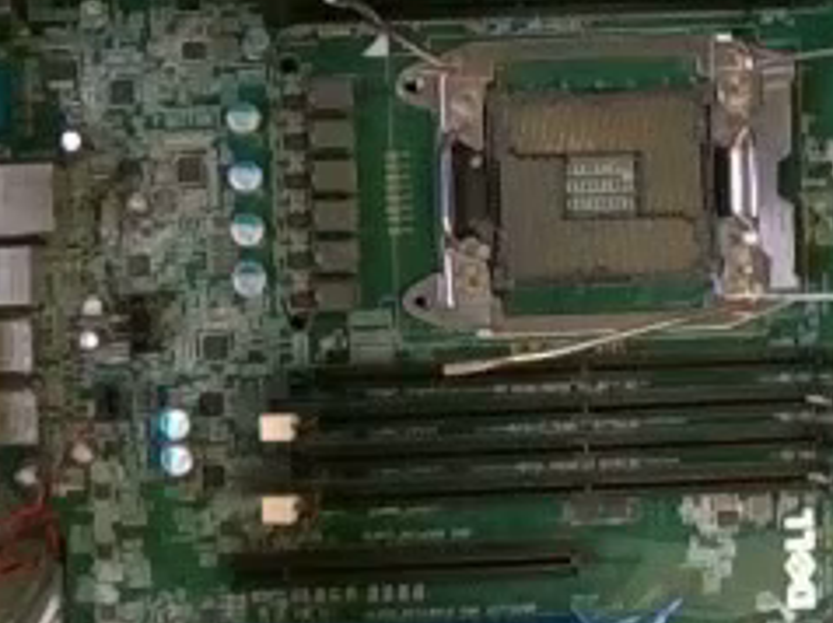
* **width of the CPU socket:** 86 mm
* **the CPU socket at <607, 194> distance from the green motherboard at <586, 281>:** 23 mm
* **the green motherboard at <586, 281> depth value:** 357 mm
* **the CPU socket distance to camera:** 356 mm
